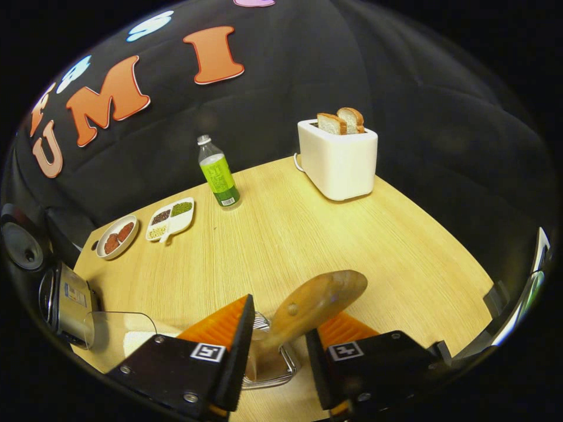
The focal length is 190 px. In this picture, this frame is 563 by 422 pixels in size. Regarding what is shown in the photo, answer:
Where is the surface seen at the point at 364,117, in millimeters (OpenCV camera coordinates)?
(349, -443, 643)

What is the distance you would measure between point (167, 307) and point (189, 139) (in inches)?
22.35

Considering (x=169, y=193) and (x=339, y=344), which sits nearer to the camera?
(x=339, y=344)

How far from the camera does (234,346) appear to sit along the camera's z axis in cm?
7.4

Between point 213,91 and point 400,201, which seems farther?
point 213,91

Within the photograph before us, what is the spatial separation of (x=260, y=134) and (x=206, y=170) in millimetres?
310

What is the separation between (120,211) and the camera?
605 mm

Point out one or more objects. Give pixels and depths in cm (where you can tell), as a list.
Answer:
- wire chopstick holder (273, 366)
- green bottle (217, 172): 39.8 cm
- wooden spoon (317, 301)
- wooden table (308, 246): 33.2 cm
- white toaster (337, 158): 33.3 cm

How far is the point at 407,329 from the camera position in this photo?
166mm

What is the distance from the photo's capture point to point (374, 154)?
33.7 centimetres

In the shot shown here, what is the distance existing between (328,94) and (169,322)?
866 mm

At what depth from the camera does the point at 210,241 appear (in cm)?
38.9

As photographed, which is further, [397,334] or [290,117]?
[290,117]

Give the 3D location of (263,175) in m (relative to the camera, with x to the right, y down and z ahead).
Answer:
(-0.058, -0.128, 0.588)

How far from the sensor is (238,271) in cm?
31.4

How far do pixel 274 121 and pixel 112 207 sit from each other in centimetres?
78.7

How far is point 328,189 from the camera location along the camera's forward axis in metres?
0.395

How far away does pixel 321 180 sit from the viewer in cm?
40.5
